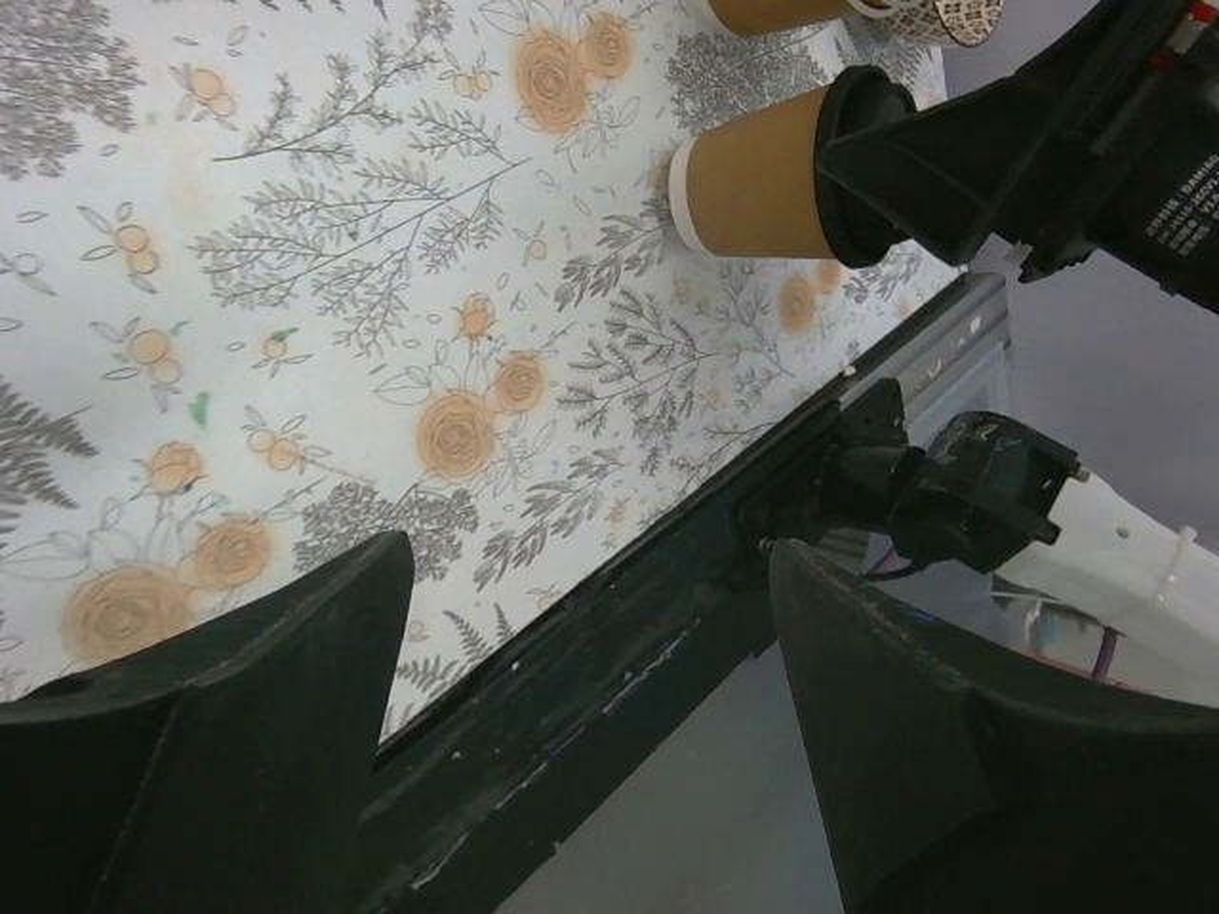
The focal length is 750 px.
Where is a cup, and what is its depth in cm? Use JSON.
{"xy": [751, 195], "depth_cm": 35.2}
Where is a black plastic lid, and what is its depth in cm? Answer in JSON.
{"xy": [865, 99], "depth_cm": 32.7}
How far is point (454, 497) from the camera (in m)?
0.35
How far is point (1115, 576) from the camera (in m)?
0.39
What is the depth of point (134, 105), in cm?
24.8
